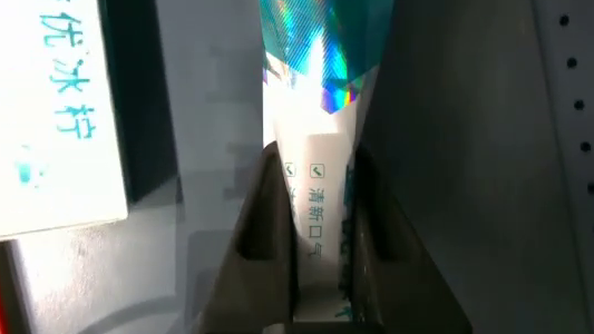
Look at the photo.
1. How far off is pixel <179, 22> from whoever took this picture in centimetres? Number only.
15.5
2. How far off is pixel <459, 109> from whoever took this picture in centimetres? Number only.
21.2
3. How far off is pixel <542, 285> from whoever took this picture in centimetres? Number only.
22.7
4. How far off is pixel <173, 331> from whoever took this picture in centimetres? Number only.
14.7
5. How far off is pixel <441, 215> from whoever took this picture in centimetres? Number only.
20.4
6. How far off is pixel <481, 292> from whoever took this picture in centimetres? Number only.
21.3
